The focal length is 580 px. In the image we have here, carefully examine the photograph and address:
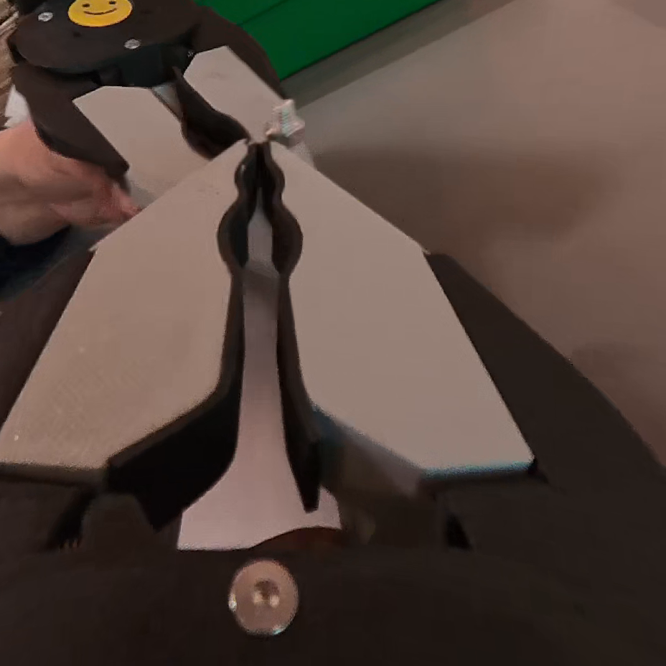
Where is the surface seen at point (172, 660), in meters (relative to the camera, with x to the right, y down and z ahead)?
(-0.013, 0.025, 0.052)

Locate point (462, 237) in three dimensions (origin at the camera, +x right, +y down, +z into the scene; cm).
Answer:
(5.2, -4.2, 24.1)

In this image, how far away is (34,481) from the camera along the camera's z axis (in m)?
0.065

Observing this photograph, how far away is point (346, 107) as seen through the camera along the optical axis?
321 millimetres

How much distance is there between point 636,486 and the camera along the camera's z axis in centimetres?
7.2

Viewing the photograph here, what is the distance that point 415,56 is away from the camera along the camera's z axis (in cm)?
32.7

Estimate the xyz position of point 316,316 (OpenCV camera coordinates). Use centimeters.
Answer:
(-0.3, -0.3, 8.6)

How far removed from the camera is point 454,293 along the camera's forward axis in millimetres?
91

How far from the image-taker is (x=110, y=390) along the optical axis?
0.073 meters

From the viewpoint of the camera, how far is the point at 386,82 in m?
0.322

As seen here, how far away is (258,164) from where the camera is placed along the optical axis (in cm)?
12.3

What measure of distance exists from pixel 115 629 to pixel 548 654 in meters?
0.035

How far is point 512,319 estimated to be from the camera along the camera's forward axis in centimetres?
8.9
